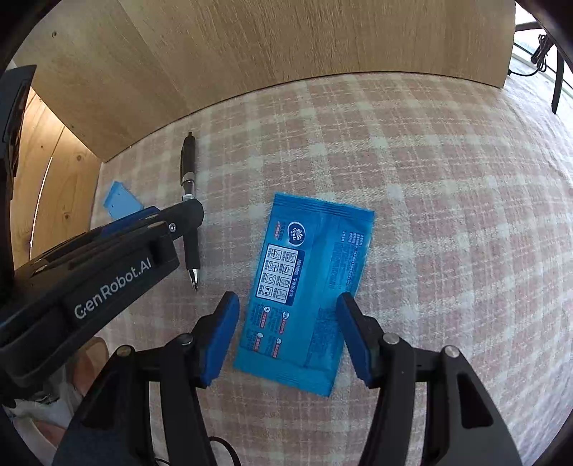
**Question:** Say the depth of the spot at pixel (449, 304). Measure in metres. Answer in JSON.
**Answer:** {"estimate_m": 0.111}

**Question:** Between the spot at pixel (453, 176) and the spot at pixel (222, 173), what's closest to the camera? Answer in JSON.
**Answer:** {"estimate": "spot at pixel (453, 176)"}

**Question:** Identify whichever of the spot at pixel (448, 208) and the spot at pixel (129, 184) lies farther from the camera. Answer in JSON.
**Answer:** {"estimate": "spot at pixel (129, 184)"}

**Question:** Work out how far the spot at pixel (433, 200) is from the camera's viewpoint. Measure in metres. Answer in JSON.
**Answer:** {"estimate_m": 0.127}

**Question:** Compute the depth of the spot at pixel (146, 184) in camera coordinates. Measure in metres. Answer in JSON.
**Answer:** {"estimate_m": 0.193}

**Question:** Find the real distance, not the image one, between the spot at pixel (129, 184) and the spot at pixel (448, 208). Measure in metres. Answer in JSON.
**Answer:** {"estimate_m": 0.309}

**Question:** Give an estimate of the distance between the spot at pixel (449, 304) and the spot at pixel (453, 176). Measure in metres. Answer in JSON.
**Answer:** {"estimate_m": 0.092}

